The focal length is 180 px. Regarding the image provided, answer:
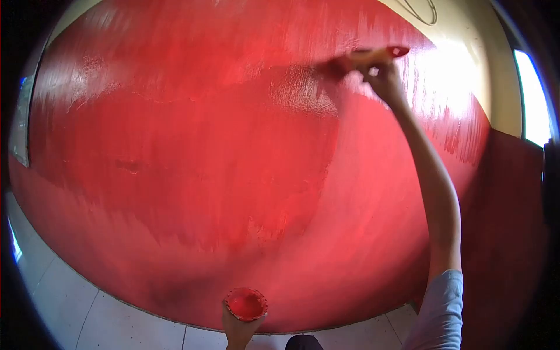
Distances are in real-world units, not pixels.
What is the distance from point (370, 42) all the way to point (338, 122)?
0.232 metres

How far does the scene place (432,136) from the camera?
38.9cm

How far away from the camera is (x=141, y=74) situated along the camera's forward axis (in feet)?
0.822

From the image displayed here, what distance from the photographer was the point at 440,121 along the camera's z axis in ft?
1.227

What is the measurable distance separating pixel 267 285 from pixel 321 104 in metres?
0.529

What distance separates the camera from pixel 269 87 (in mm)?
310

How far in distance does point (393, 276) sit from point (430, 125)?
660 millimetres

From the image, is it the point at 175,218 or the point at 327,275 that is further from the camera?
the point at 327,275

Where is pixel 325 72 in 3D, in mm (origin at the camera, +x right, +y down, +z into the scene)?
(91, -221, 304)

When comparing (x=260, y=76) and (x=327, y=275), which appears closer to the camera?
(x=260, y=76)

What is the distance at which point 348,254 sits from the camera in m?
0.503

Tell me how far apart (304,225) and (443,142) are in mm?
539

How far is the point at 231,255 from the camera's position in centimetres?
43.9

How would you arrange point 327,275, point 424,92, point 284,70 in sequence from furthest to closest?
point 327,275
point 424,92
point 284,70

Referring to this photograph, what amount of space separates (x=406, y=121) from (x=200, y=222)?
1.537 ft

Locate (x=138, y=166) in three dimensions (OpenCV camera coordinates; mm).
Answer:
(-329, -38, 320)

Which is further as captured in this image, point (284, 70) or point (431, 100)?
point (431, 100)

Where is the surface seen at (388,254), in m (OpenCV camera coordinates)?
(0.406, 0.272, 0.550)

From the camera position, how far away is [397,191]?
17.23 inches

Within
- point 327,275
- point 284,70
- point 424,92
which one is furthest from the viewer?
point 327,275

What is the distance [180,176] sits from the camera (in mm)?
347

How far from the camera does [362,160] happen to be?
38.8 cm

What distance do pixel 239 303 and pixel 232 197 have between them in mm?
274
